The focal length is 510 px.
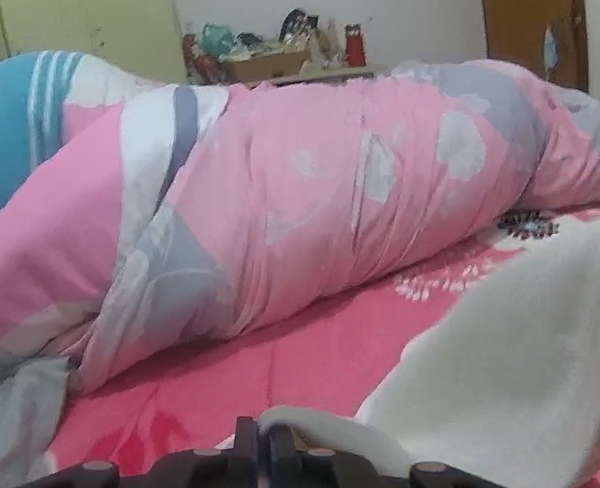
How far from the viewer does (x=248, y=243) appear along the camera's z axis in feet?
1.910

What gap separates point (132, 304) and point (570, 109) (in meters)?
0.926

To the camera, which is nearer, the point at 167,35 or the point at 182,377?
the point at 182,377

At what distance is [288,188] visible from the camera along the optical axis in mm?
618

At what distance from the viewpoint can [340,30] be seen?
89.00 inches

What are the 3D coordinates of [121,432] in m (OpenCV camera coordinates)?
(-0.197, 0.207, 0.505)

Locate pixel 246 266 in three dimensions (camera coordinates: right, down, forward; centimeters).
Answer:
(-6.1, 2.6, 58.1)

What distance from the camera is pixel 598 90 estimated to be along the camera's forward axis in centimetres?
143.6

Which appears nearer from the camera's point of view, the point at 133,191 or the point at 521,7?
the point at 133,191

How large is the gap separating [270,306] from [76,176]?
283 millimetres

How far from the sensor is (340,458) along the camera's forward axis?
0.098 m

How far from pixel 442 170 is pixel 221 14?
1828 mm

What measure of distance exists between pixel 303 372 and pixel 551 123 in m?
0.644

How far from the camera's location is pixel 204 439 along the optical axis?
1.617 ft

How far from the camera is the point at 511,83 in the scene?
0.790 meters

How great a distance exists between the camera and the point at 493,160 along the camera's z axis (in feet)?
2.396

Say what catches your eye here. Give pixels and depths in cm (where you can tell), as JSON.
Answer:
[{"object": "rolled pink-and-grey patterned quilt", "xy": [322, 185], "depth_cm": 63.0}, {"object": "white soft knit garment", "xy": [512, 335]}, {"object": "hot-pink floral cotton sheet", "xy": [322, 348], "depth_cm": 61.2}]

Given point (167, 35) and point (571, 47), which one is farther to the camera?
point (167, 35)
